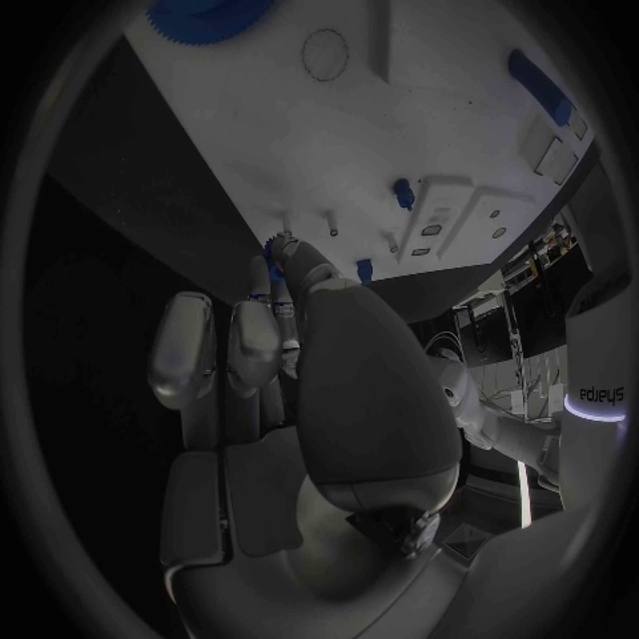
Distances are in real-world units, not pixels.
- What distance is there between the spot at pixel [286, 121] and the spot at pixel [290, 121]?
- 0.2 centimeters
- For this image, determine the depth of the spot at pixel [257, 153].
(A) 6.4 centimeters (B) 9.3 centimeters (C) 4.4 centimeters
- B
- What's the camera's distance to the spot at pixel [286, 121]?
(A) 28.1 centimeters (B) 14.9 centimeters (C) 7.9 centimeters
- C
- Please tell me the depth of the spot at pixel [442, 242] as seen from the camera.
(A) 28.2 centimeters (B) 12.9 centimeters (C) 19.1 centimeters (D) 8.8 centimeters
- C
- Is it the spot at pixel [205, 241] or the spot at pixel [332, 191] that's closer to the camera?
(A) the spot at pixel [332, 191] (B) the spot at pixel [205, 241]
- A
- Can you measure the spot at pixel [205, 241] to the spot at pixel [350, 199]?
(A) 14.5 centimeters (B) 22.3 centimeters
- A
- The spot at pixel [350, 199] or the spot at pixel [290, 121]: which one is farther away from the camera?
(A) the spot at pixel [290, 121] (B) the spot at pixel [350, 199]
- B
